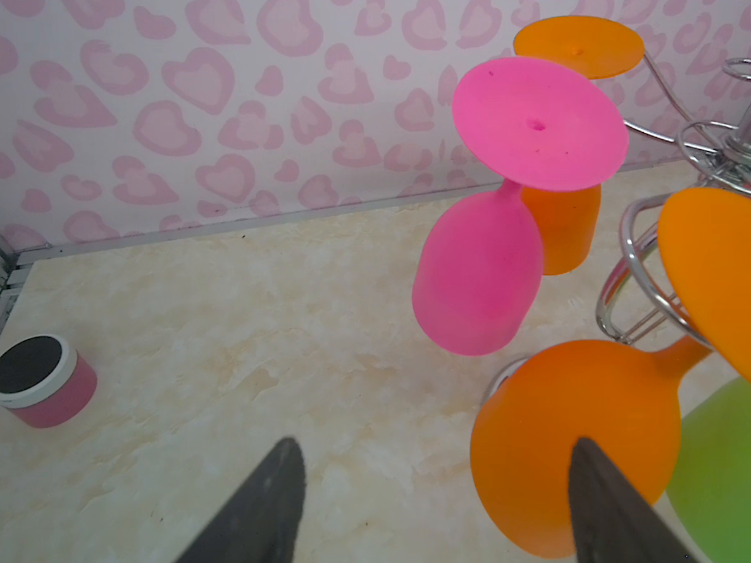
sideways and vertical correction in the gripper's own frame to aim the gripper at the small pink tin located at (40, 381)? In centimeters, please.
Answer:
34.0 centimeters to the left, 19.8 centimeters down
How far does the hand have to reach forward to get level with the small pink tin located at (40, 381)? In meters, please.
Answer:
0.216 meters
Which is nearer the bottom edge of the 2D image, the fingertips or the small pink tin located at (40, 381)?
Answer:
the fingertips
